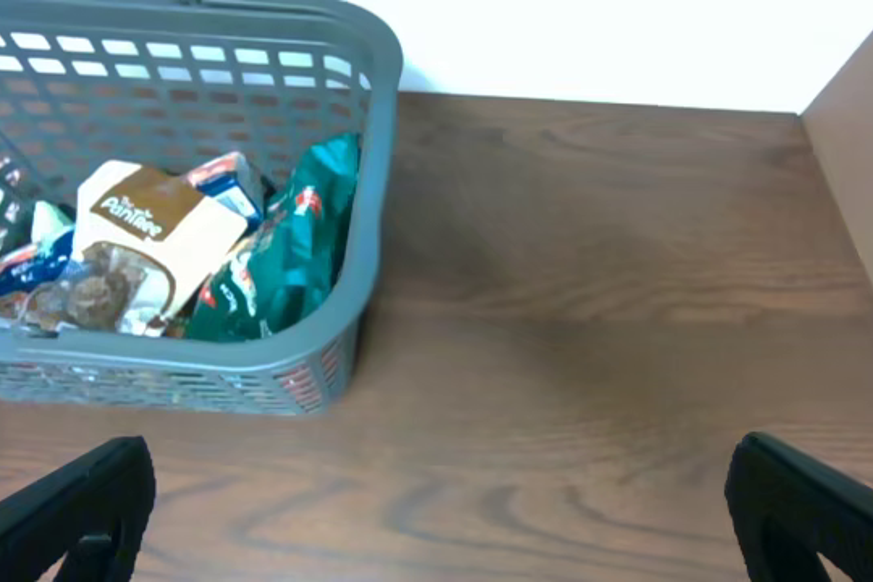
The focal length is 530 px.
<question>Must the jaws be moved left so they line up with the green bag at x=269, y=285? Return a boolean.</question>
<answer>true</answer>
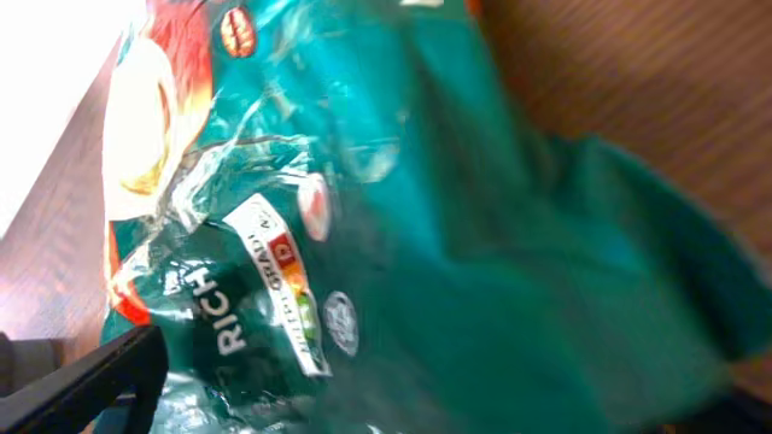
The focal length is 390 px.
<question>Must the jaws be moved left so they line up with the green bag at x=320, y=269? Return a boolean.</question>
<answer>true</answer>
